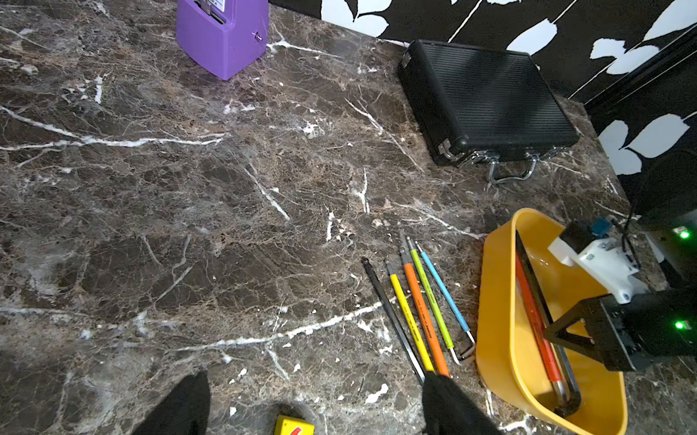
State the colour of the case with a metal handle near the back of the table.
The case is black.
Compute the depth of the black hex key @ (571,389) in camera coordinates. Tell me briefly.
Somewhere near 15.6 inches.
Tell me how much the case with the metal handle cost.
The photo can't tell me how much the case cost.
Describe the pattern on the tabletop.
Marble-like with pale veins
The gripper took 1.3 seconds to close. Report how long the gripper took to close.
1.3 seconds
